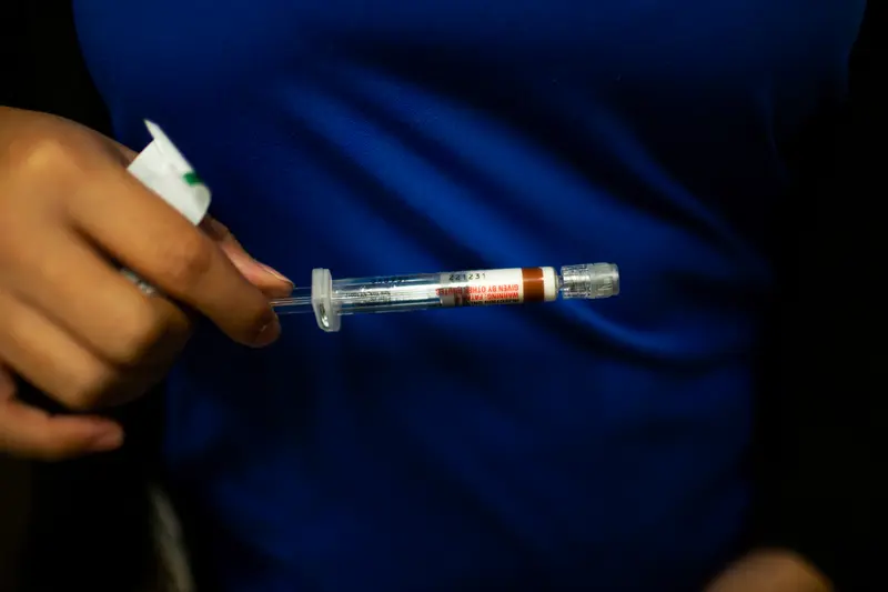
Looking at this photo, what's the depth of the syringe? Use a full sentence.
In camera coordinates, the syringe has a depth of 8.0 in.
